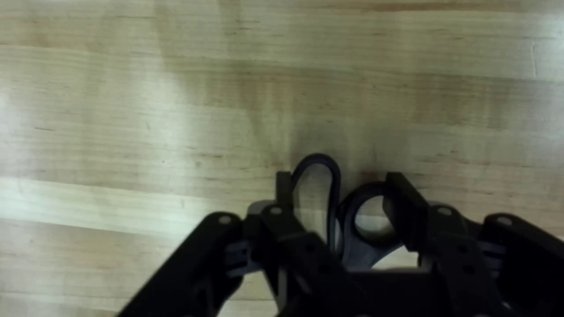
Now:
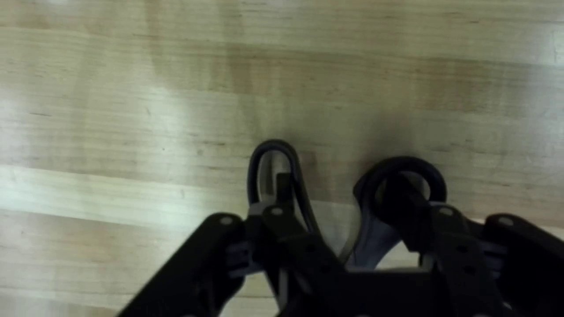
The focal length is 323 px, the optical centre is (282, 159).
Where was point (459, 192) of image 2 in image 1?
[445, 200]
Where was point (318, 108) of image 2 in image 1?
[310, 122]
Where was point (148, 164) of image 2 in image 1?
[149, 175]
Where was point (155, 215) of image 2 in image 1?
[157, 224]
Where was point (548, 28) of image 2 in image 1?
[529, 44]
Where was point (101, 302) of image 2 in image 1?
[107, 305]
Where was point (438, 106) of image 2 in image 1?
[424, 119]
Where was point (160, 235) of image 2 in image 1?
[162, 243]
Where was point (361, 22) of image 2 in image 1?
[350, 39]
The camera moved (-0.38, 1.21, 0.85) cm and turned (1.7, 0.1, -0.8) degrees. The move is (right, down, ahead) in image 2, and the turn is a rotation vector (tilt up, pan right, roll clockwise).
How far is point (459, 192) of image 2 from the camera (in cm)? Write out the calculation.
Match in image 1: (445, 200)
Lens distortion: small
With the camera's turn undone = (445, 200) rotated by (-1.7, -0.1, 0.8) degrees = (444, 212)
Parallax in y = 212 - 192 = 20 px
Pixels from centre = 212 - 159 = 53 px
Depth = (focal length * move down - pixels from centre * move ahead) / parallax = (323 * 1.21 - 53 * 0.85) / 20 = (390.83 - 45.05) / 20 = 345.78 / 20 = 17.3 cm
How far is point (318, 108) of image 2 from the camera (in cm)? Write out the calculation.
Match in image 1: (310, 122)
Lens distortion: small
With the camera's turn undone = (310, 122) rotated by (-1.7, -0.1, 0.8) degrees = (310, 132)
Parallax in y = 132 - 108 = 24 px
Pixels from centre = 132 - 159 = -27 px
Depth = (focal length * move down - pixels from centre * move ahead) / parallax = (323 * 1.21 - (-27) * 0.85) / 24 = (390.83 - (-22.95)) / 24 = 413.78 / 24 = 17.2 cm
